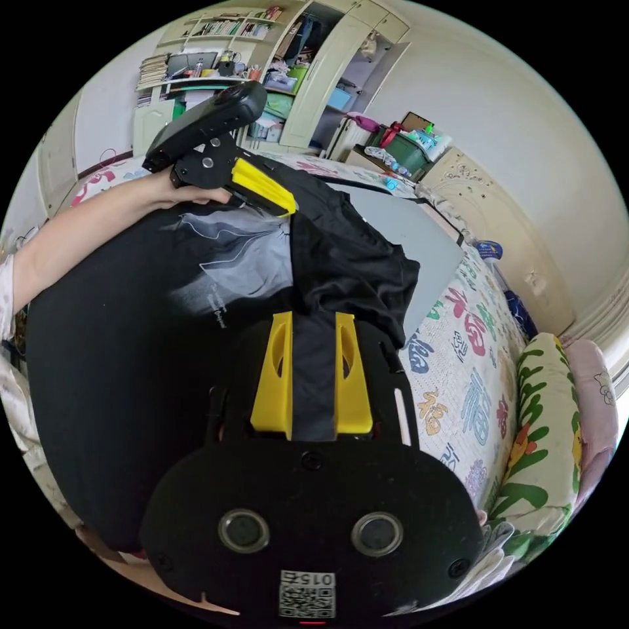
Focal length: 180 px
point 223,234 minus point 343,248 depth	-0.076 metres.
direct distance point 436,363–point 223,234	0.462 metres.
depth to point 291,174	0.472 metres.
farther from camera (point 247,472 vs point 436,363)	Point 436,363.
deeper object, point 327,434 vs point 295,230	Point 295,230.
